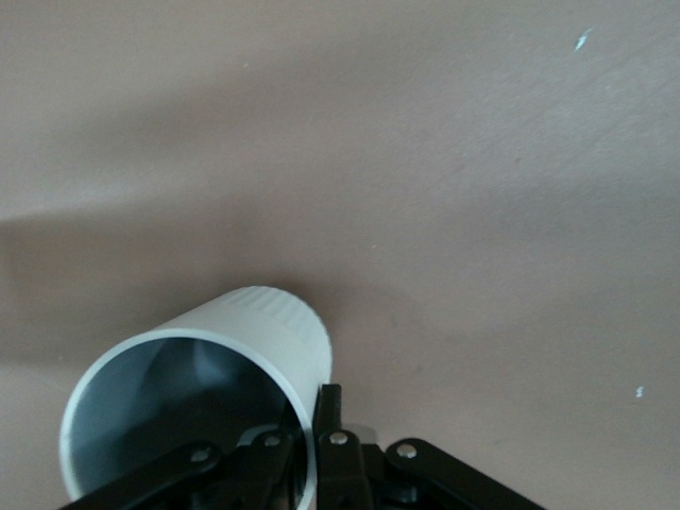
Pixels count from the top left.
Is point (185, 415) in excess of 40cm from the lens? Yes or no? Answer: No
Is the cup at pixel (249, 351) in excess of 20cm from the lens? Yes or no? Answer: No
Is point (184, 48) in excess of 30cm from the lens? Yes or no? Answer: No
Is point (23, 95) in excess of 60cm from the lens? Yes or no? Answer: No
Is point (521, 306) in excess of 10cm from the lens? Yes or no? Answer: Yes
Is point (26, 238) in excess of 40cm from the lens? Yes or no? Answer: No
